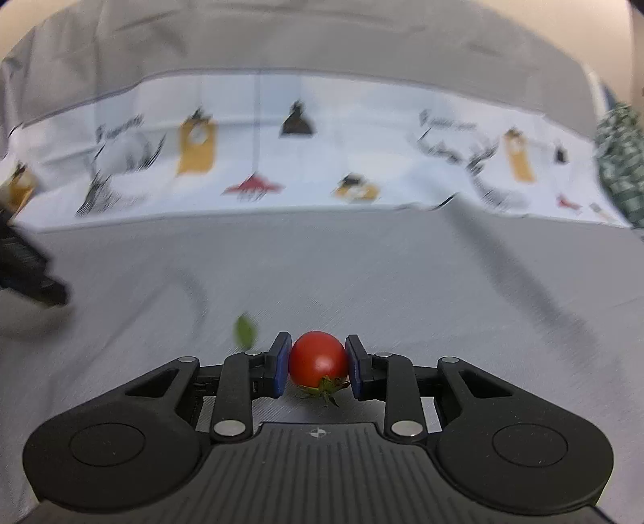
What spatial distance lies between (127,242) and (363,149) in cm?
38.2

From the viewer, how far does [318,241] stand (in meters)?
0.29

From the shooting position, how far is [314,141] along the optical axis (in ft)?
1.52

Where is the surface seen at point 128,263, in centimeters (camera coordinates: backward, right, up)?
(-24.9, -18.4, 0.6)

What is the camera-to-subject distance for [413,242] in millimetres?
290

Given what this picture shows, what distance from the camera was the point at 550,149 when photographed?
502mm

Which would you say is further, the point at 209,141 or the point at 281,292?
the point at 209,141

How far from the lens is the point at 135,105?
37.1 centimetres

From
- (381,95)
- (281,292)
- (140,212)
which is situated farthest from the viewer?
(381,95)

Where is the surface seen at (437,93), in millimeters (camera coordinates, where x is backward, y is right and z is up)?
(-482, 229, 343)

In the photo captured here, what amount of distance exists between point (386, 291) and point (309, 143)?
32.8 cm

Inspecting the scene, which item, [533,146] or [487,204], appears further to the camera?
[533,146]

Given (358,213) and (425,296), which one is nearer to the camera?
(425,296)

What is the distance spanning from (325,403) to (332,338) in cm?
4.3

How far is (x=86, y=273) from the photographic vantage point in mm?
232

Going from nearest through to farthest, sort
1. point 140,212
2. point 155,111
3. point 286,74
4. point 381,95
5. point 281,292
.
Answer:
1. point 281,292
2. point 140,212
3. point 155,111
4. point 286,74
5. point 381,95

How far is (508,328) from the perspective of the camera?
193 millimetres

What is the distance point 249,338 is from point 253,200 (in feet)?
0.72

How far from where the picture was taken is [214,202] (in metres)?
0.35

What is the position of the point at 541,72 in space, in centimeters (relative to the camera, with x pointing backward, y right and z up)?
(-48.2, 56.3, 50.1)

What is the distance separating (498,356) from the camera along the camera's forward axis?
172mm

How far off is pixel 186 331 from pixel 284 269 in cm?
9.6

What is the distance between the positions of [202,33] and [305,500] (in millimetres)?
561
